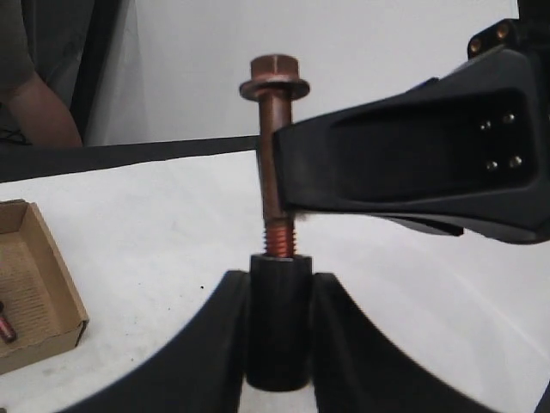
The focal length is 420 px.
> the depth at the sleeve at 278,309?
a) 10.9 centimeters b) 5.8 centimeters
a
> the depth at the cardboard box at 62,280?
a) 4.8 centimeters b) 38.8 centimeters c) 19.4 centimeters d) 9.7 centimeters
b
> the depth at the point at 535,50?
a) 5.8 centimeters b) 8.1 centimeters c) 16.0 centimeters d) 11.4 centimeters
d
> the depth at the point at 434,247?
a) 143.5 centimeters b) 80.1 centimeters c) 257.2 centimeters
b
